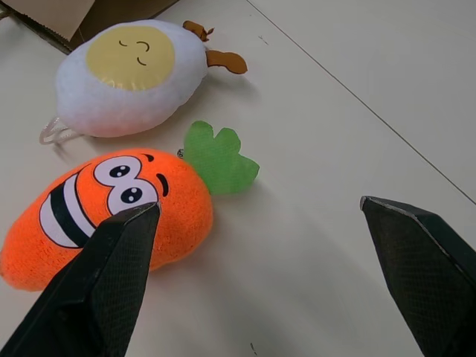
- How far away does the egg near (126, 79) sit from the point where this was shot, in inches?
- Roughly 6.6 inches from the viewpoint.
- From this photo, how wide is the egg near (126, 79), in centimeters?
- The egg near (126, 79): about 6.7 centimeters.
